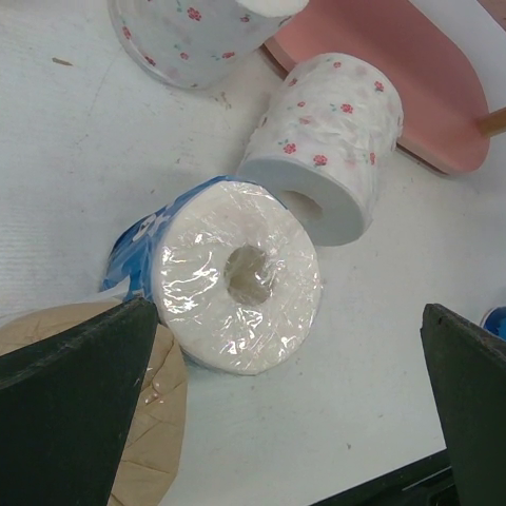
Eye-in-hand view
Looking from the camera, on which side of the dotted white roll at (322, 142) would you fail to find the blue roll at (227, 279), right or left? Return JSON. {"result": "right"}
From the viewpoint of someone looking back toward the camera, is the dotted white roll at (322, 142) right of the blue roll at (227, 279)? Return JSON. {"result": "no"}
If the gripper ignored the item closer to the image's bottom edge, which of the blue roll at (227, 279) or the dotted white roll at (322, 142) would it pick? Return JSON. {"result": "the dotted white roll"}
